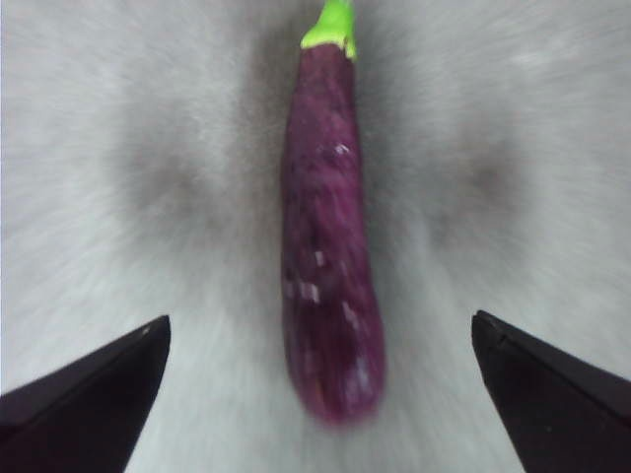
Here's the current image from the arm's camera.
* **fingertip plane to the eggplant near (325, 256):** 0.045 metres.
